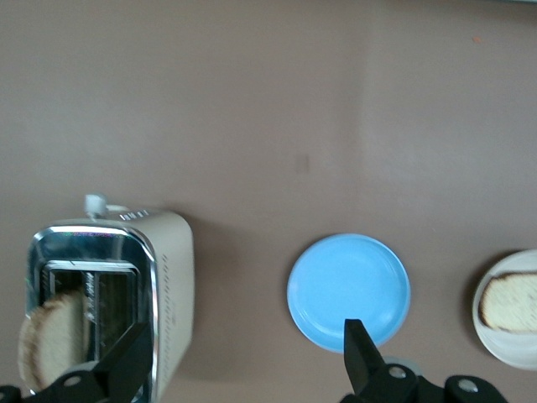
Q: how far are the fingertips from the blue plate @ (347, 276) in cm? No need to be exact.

41cm

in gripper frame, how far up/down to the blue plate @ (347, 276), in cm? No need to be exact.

down: 9cm

